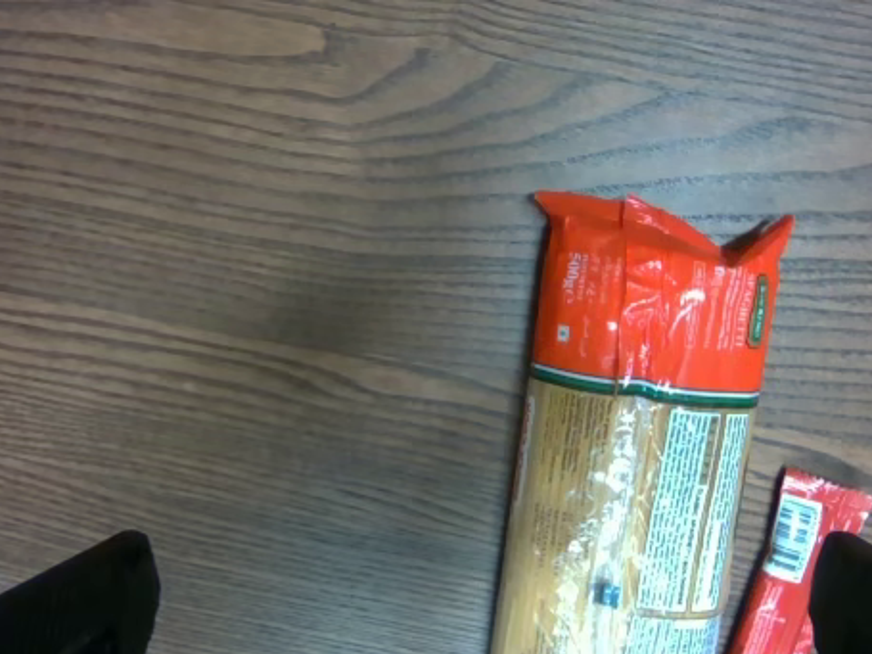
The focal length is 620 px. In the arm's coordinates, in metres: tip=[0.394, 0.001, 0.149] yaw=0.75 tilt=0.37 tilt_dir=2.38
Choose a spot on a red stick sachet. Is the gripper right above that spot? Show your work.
Red stick sachet: pixel (825, 509)
Where the gripper would land: (484, 397)
Error right in the picture ≈ 0.134 m
Error up in the picture ≈ -0.041 m
Picture right, in the arm's axes = (cos(yaw), sin(yaw)) = (cos(0.75), sin(0.75)) = (0.732, 0.682)
Picture up, in the arm's axes = (-sin(yaw), cos(yaw)) = (-0.682, 0.732)
Move = error right * picture right + error up * picture up = 0.134 * (0.732, 0.682) + (-0.041) * (-0.682, 0.732) = (0.126, 0.061) m
Target = tip + move = (0.394, 0.001) + (0.126, 0.061) = (0.520, 0.062) m
Distance to move = sqrt(0.126^2 + 0.061^2) = 0.140 m
Lined up (within 0.02 m)? 0.140 >= 0.02, so no
